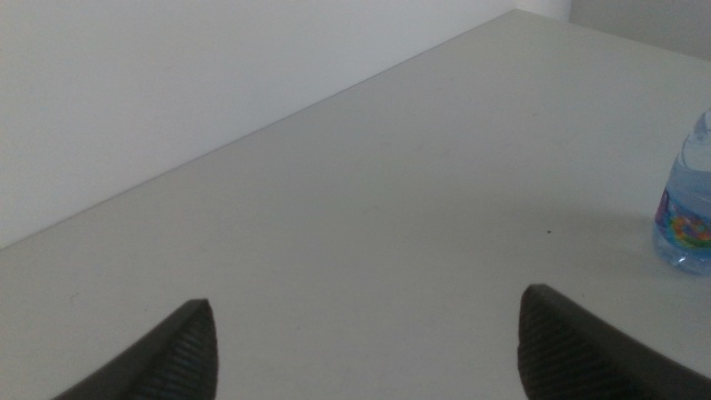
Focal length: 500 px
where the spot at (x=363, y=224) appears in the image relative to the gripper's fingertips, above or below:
above
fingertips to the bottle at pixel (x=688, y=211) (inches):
12.4
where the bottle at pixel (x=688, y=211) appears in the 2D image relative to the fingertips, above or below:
above
